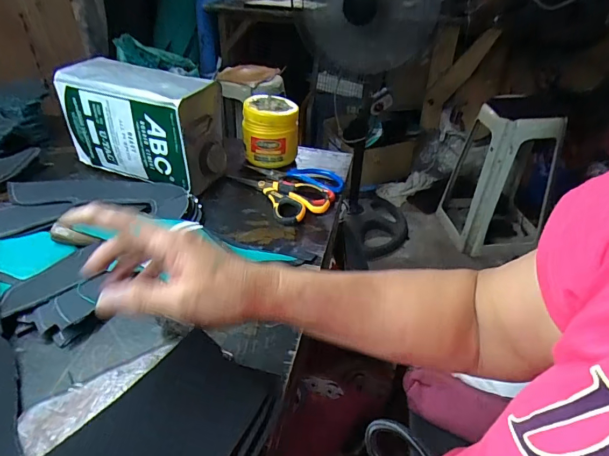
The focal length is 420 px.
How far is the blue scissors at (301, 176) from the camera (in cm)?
70.9
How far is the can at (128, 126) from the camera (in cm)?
66.8
